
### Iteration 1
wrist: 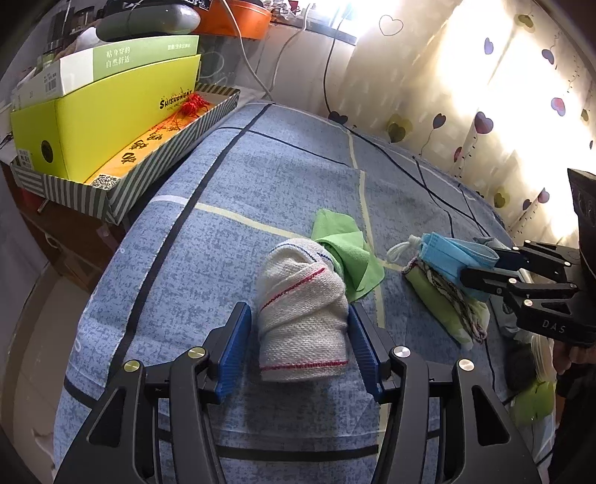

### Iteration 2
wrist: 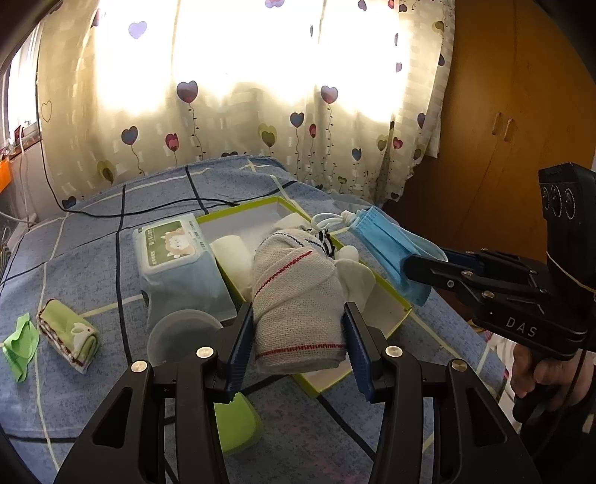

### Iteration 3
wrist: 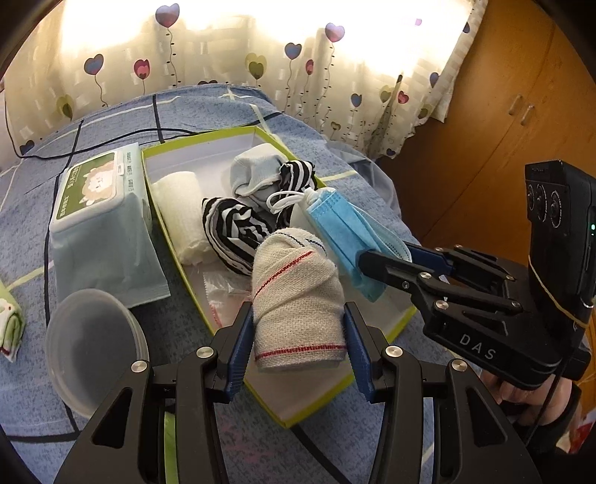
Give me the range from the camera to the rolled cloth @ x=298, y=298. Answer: 9.9 centimetres.
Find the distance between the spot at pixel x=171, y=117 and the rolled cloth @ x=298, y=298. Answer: 38.6 centimetres.
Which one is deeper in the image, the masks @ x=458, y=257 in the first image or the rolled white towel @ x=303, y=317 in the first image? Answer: The masks.
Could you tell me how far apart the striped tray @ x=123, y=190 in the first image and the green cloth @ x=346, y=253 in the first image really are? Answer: 17.0 centimetres.
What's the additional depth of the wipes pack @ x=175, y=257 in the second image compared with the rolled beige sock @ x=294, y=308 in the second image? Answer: 10.7 centimetres.
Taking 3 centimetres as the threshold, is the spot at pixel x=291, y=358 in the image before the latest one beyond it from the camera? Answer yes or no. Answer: Yes.
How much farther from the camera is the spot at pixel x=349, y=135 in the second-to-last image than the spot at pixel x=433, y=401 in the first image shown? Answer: 58.1 centimetres.
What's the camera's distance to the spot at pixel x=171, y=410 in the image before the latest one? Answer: 14.9 centimetres.
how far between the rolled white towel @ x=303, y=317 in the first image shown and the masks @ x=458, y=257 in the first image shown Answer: 14.4 centimetres.
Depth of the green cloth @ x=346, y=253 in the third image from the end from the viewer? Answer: 14.4 centimetres.
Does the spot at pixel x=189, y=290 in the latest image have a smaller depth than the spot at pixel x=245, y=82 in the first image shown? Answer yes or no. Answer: Yes.
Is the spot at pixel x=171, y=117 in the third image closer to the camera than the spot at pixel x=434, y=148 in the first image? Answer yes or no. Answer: Yes.
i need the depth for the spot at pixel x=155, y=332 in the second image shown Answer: 15.3 centimetres.
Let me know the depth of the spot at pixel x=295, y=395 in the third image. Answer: 13.6 centimetres.
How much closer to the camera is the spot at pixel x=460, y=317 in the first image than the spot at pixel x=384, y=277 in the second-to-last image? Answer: 15.3 centimetres.
